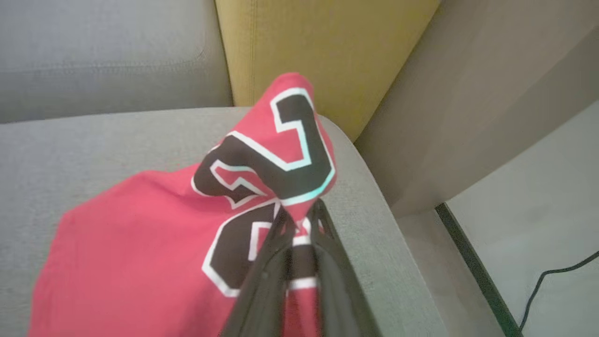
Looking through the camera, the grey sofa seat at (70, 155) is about 23.2 centimetres away.
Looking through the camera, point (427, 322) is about 21.3 centimetres away.
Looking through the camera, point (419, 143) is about 46.7 centimetres away.
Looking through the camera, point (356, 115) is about 47.6 centimetres away.
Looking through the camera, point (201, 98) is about 42.1 centimetres away.
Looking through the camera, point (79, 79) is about 34.1 centimetres away.
